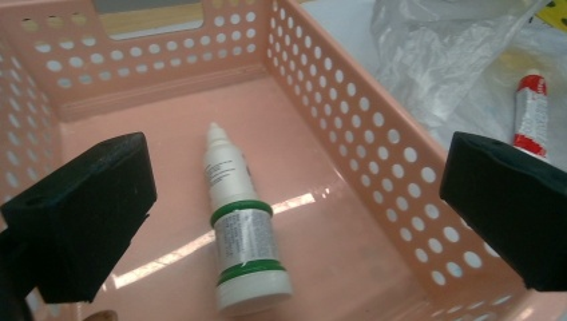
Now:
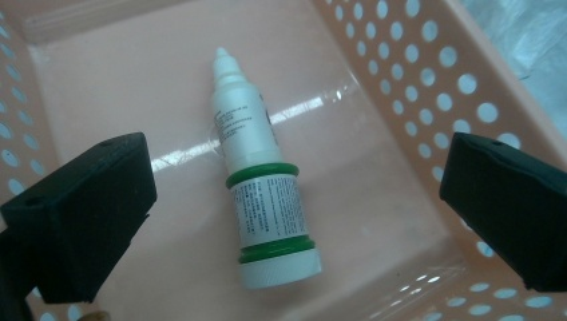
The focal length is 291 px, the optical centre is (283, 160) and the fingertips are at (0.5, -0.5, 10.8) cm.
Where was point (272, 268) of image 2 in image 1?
[245, 283]
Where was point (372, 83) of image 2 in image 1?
[344, 163]
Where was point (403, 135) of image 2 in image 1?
[373, 204]
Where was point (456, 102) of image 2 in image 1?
[406, 169]
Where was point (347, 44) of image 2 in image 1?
[321, 134]
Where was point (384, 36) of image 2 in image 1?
[348, 126]
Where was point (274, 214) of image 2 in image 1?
[250, 239]
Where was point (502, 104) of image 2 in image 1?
[436, 167]
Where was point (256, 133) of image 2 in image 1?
[238, 179]
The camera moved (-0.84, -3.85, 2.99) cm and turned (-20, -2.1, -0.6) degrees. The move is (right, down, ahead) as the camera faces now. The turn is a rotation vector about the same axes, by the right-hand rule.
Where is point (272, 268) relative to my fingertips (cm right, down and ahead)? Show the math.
Same point in image 1: (245, 283)
Lens distortion: small
With the camera's turn undone = (245, 283) rotated by (20, 2.1, 0.6) degrees = (258, 174)
Parallax in y = 174 - 268 = -94 px
Pixels from centre = 174 - 160 = 14 px
Depth = (focal length * move down - pixels from centre * move ahead) / parallax = (291 * (-3.85) - 14 * 2.99) / (-94) = (-1120.35 - 41.86) / (-94) = -1162.21 / (-94) = 12.4 cm
Right of the camera = (x - centre x) * depth / focal length = (272 - 283) * 12.4 / 291 = -0.5 cm
Down from the camera = (y - centre y) * depth / focal length = (268 - 160) * 12.4 / 291 = 4.6 cm
From the fingertips = (right, down, depth) - fingertips = (-0.5, 4.6, 12.4) - (0.5, -0.5, 10.8) = (-1.0, 5.1, 1.6) cm
Would closing now pinch that exact spot? no
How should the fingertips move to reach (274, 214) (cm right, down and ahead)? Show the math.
Same point in image 1: (250, 239)
Lens distortion: small
With the camera's turn undone = (250, 239) rotated by (20, 2.1, 0.6) degrees = (261, 135)
Parallax in y = 135 - 214 = -79 px
Pixels from centre = 135 - 160 = -25 px
Depth = (focal length * move down - pixels from centre * move ahead) / parallax = (291 * (-3.85) - (-25) * 2.99) / (-79) = (-1120.35 - (-74.75)) / (-79) = -1045.6 / (-79) = 13.2 cm
Right of the camera = (x - centre x) * depth / focal length = (274 - 283) * 13.2 / 291 = -0.4 cm
Down from the camera = (y - centre y) * depth / focal length = (214 - 160) * 13.2 / 291 = 2.4 cm
From the fingertips = (right, down, depth) - fingertips = (-0.4, 2.4, 13.2) - (0.5, -0.5, 10.8) = (-0.9, 2.9, 2.4) cm
Would closing now pinch that exact spot? no
